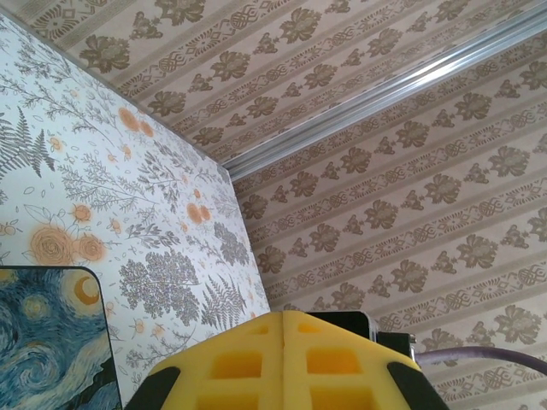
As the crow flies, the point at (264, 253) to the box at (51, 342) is 61.8 centimetres.
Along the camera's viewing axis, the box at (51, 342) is 19.0 centimetres out.
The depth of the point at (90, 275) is 23.4 centimetres.
